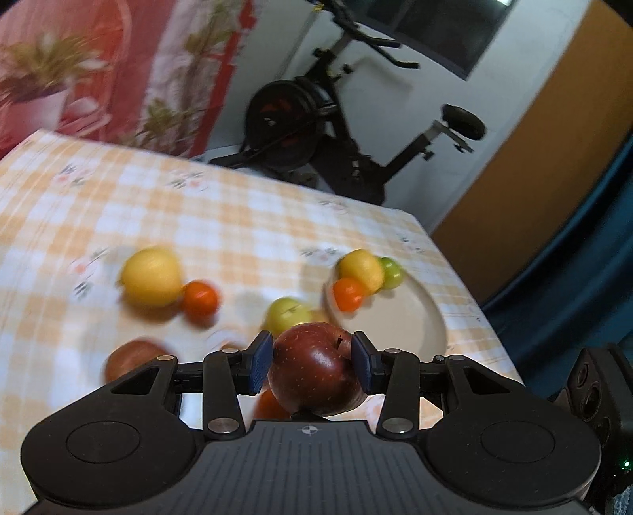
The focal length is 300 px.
Quick one: how much further out is point (152, 82) than point (299, 239)? In millimeters, please. No need to be exact. 142
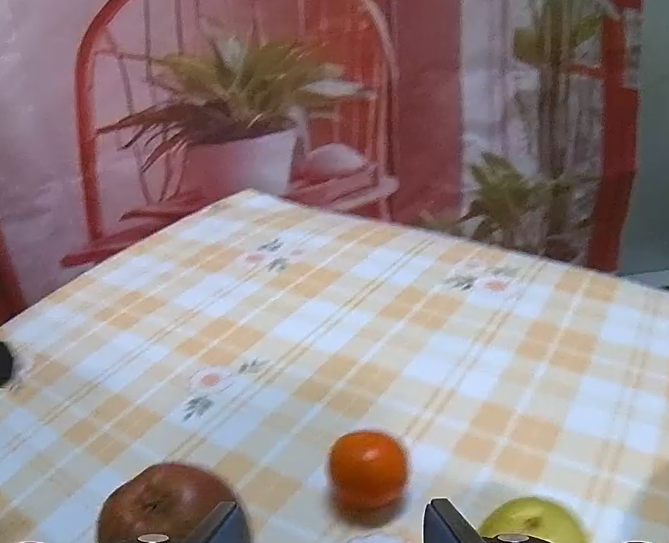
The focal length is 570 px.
Quick one: how much further out is point (275, 184) than point (152, 58)? In millimeters, please. No need to be exact. 122
